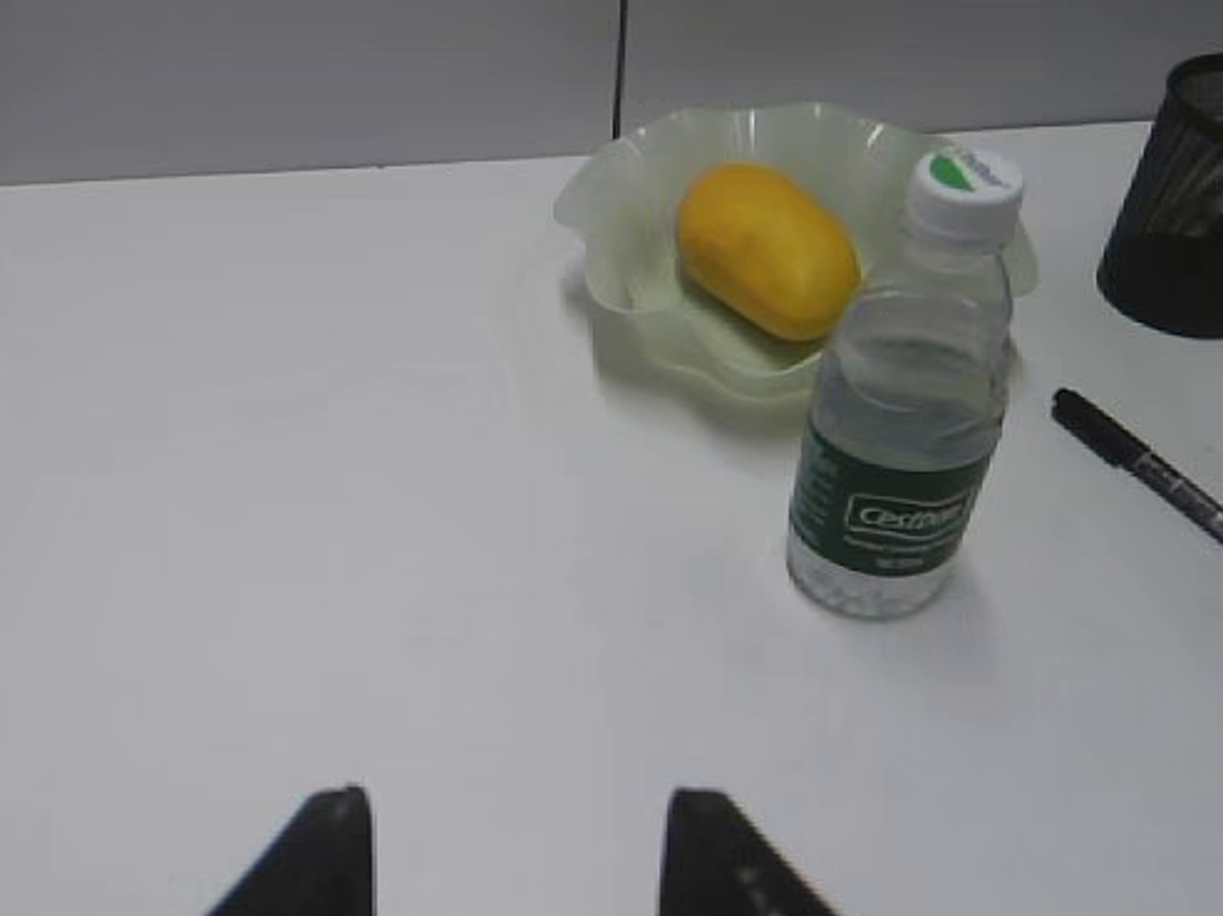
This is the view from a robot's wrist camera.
### Estimate the camera's range to the pen at (1077, 415). Answer in millimeters. A rough figure will do.
roughly 526mm

### I'm curious how wide the bottle at (909, 408) is. Answer in millimeters. A rough figure will do.
roughly 58mm

